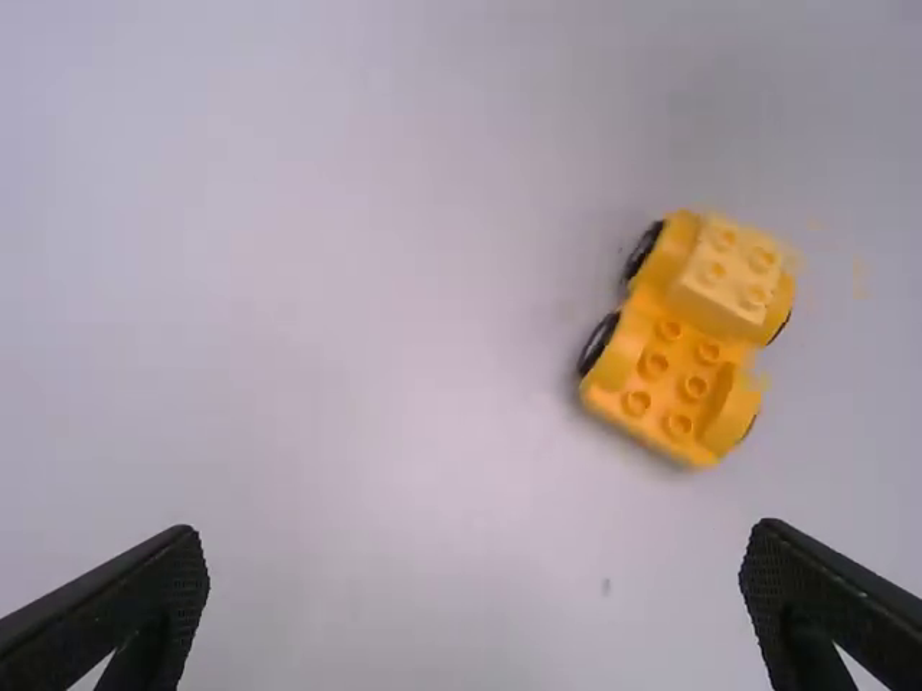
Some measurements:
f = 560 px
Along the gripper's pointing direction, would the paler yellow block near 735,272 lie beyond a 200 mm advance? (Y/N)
N
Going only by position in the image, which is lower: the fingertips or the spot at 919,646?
the spot at 919,646
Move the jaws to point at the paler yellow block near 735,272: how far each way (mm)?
right 91; up 11
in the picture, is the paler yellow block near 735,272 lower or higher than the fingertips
higher
